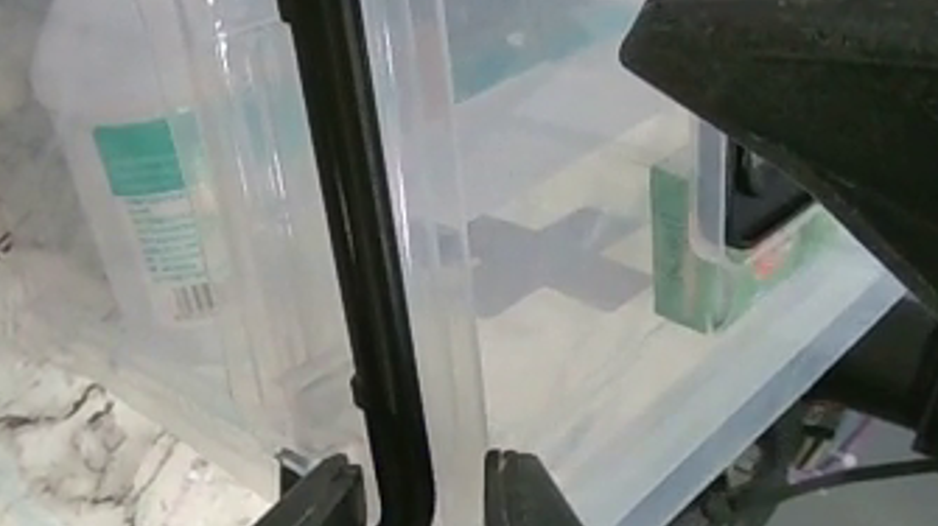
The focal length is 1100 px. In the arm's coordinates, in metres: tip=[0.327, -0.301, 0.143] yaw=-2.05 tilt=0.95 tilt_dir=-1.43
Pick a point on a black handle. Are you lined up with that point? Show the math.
Black handle: pixel (312, 20)
Going straight down, the gripper lands at: (422, 475)
Error right in the picture: about -0.022 m
Error up in the picture: about 0.062 m
Picture right, in the arm's axes = (cos(yaw), sin(yaw)) = (cos(-2.05), sin(-2.05)) = (-0.461, -0.887)
Picture up, in the arm's axes = (-sin(yaw), cos(yaw)) = (0.887, -0.461)
Move = error right * picture right + error up * picture up = -0.022 * (-0.461, -0.887) + 0.062 * (0.887, -0.461) = (0.065, -0.009) m
Goal = tip + move = (0.327, -0.301) + (0.065, -0.009) = (0.392, -0.310) m
Length of the move = sqrt(0.065^2 + (-0.009)^2) = 0.066 m
Lined up (within 0.02 m)? 0.066 >= 0.02, so no
